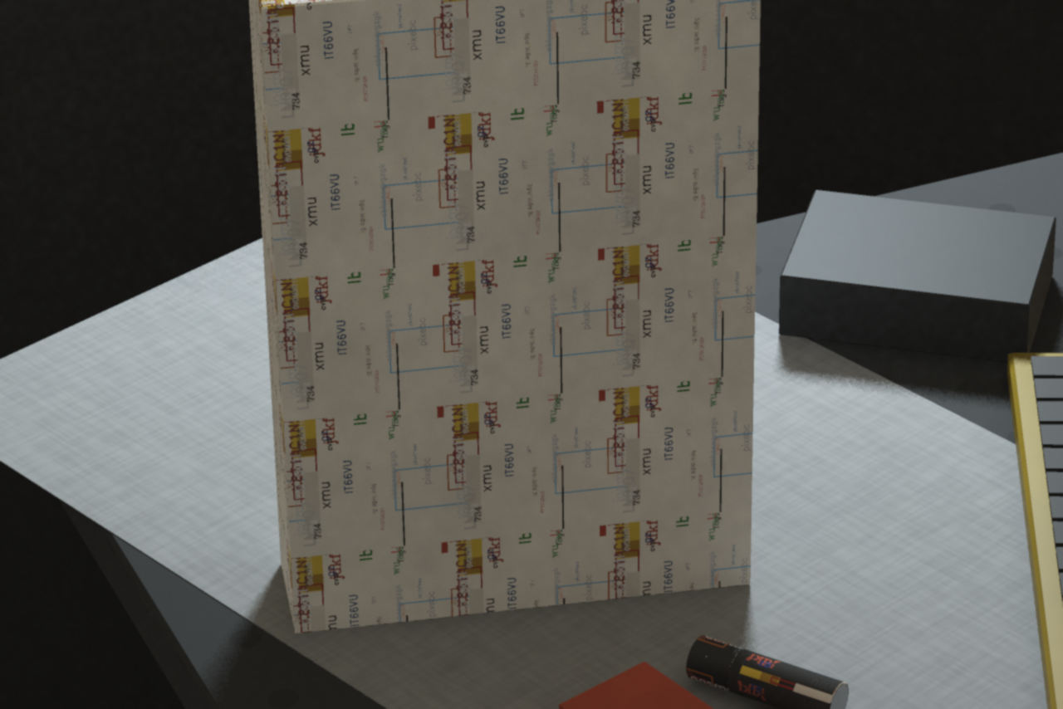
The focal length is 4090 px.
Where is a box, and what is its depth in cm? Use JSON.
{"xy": [917, 276], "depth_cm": 187.1}
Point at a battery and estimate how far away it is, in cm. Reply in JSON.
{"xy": [762, 677], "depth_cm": 163.8}
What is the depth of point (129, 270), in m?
2.231
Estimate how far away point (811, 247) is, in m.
1.894
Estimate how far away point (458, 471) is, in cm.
166.5
